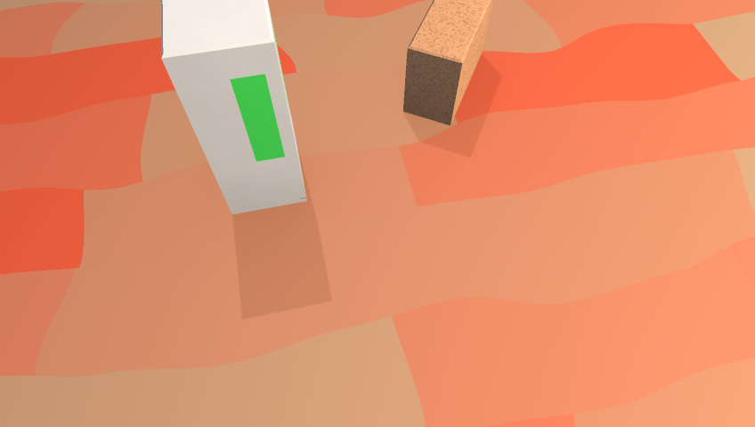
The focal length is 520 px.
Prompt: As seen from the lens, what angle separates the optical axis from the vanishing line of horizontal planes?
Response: 59 deg

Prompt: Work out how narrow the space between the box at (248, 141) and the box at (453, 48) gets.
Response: 5.3 cm

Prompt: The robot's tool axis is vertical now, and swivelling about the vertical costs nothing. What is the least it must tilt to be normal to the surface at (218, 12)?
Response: 0 deg

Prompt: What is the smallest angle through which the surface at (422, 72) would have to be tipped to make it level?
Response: 90 deg

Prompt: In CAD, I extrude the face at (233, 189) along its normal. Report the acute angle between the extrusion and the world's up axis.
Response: 90 deg

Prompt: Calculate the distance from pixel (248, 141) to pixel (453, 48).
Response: 9.4 cm

